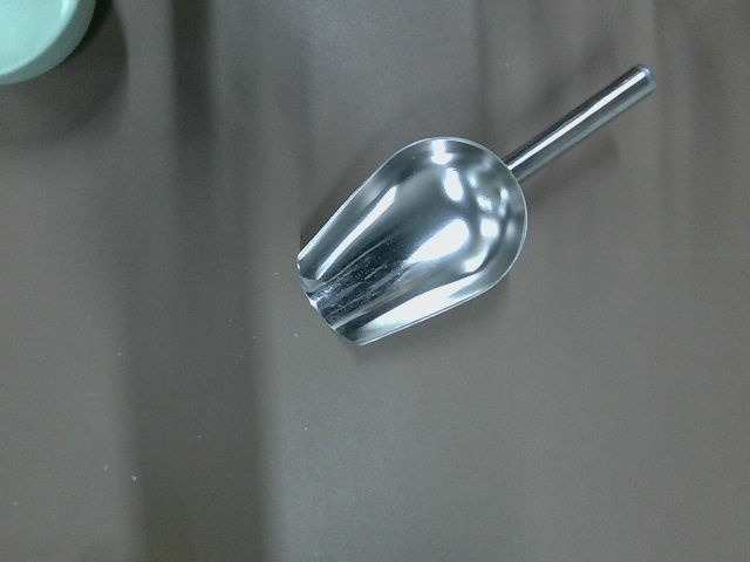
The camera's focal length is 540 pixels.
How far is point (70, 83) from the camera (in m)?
0.347
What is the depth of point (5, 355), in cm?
35.6
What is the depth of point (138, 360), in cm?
36.0
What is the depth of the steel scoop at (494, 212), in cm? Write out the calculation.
True span ≈ 8.0 cm
Opposite edges: (454, 137), (517, 256)
Span in pixels = √((517 - 454)² + (256 - 137)²) = 135 px
Distance = focal length × true span / span in pixels = 540 × 8.0 / 135 = 32.0 cm
